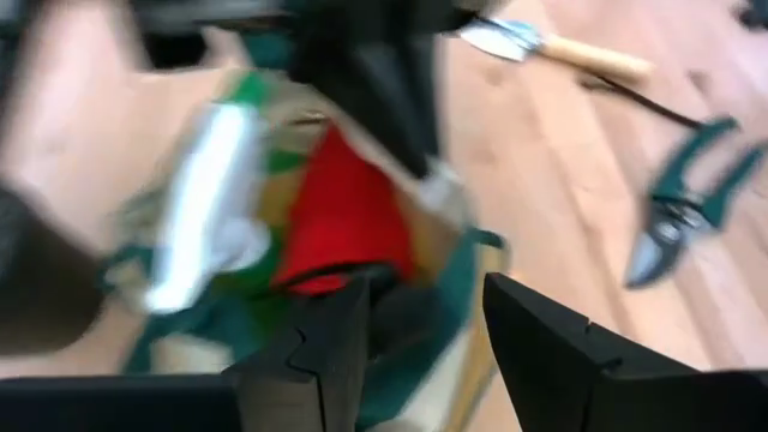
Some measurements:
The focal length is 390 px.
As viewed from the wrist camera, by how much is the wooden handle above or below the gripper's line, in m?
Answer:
Just 0.072 m up.
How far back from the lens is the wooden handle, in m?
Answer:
0.333 m.
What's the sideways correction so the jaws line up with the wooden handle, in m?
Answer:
Something like 0.174 m to the right.
